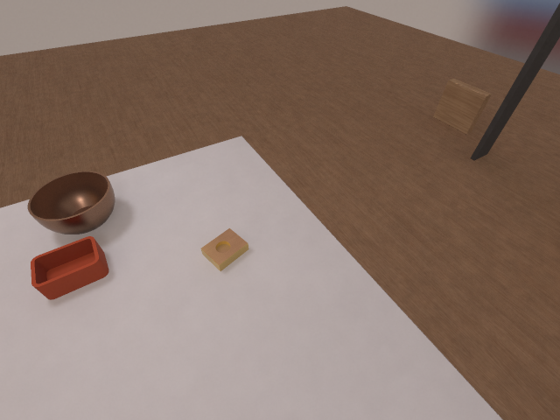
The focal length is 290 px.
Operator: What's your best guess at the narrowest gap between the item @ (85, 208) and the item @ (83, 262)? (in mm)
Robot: ~25 mm.
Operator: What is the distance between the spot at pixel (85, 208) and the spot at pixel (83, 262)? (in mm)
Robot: ~143 mm.
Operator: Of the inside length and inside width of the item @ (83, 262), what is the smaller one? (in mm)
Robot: ~55 mm.
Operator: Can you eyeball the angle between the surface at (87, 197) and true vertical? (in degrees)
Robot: ~38 deg.
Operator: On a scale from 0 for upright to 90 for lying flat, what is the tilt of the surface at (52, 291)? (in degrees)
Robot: ~0 deg.
